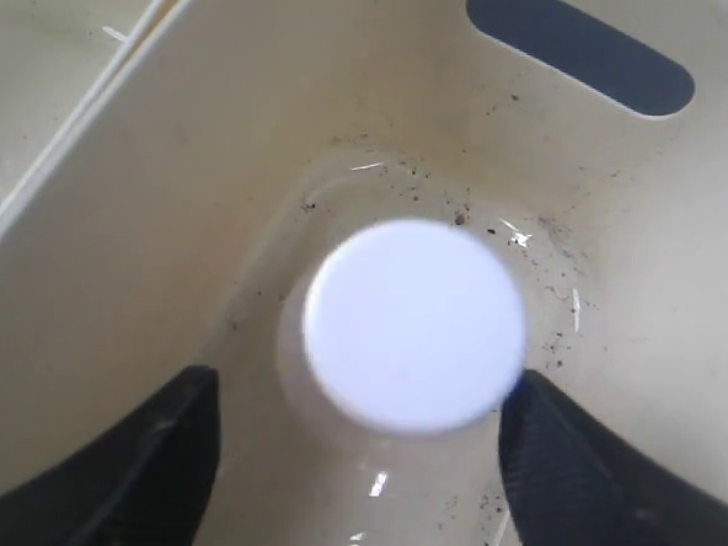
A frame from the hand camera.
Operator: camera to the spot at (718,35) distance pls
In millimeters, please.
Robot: Its depth is about 160 mm.
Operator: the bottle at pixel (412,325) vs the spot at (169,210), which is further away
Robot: The spot at (169,210), it's more distant.
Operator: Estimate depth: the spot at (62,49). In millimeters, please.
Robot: The depth is 274 mm.
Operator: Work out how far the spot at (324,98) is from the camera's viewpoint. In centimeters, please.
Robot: Somewhere near 22.6 cm.
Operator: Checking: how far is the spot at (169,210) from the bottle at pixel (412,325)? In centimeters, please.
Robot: The distance is about 9.0 cm.
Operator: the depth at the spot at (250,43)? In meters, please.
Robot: The camera is 0.160 m from the spot at (250,43).
